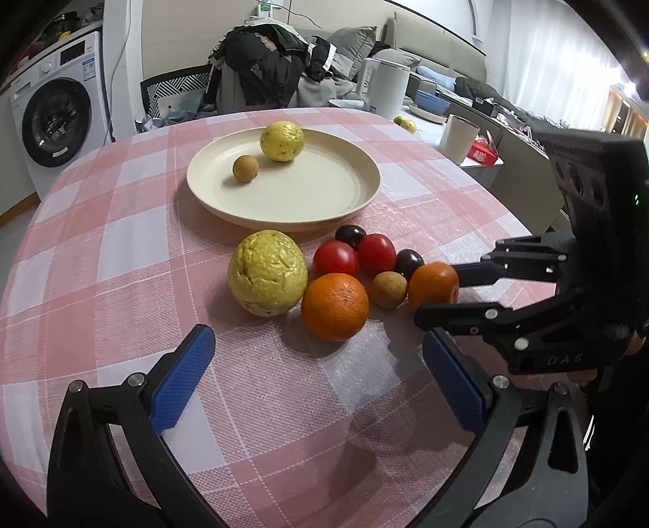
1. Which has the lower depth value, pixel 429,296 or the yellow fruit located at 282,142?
pixel 429,296
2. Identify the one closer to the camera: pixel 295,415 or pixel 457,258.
pixel 295,415
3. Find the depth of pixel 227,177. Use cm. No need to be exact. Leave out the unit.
23
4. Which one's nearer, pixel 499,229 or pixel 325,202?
pixel 325,202
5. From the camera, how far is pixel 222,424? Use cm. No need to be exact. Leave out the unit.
10
